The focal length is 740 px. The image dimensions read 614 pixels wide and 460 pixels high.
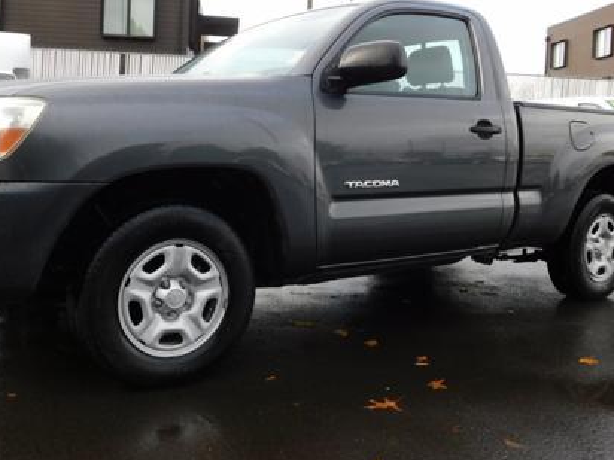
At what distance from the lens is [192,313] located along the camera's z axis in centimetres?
340

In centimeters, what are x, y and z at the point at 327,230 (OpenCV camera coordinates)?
(10, 0, 366)

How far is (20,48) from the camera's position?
11887 millimetres

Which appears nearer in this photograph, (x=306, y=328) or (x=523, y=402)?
(x=523, y=402)

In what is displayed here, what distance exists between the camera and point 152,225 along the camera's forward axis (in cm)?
321

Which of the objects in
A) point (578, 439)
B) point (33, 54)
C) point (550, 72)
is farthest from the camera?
point (550, 72)

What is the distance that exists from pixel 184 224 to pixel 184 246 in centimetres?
11

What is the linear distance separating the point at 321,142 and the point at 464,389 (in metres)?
1.37

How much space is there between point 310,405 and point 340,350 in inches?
34.0

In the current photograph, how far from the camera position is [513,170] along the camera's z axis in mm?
4562

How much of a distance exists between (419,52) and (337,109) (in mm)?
905

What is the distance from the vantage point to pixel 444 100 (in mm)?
4180

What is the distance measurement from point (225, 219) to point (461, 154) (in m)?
1.42

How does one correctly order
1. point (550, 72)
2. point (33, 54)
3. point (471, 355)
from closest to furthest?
point (471, 355), point (33, 54), point (550, 72)

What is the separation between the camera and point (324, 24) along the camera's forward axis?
396 cm

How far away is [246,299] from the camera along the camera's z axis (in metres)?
3.50

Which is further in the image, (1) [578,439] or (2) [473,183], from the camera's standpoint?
(2) [473,183]

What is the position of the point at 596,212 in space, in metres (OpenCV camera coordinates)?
(2.00, -0.13, 5.26)

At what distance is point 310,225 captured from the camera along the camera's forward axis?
3.60 m

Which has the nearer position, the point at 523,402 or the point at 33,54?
the point at 523,402

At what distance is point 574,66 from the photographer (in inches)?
1736

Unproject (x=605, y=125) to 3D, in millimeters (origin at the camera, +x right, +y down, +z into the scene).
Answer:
(2053, -722, 5200)

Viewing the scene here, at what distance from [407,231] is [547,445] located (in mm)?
1329
